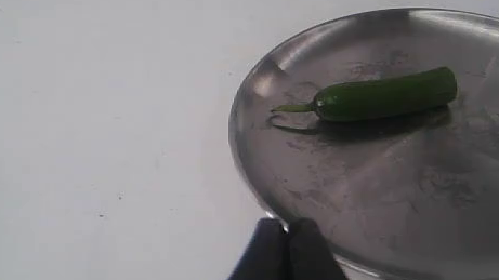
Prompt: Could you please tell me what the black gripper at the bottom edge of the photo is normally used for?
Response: Grasping and holding objects

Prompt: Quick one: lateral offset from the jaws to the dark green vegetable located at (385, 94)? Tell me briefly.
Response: 7.0 centimetres to the right or so.

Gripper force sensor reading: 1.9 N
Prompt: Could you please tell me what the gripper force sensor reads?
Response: 1.9 N

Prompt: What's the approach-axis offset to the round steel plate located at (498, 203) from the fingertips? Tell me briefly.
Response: About 16.6 centimetres.

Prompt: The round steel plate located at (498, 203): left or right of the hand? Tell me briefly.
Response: Hmm, right.

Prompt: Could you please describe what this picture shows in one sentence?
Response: A green chili pepper lies on a round metal plate on a white surface, with part of a black gripper visible at the bottom.

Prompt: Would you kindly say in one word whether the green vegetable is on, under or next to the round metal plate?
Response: On

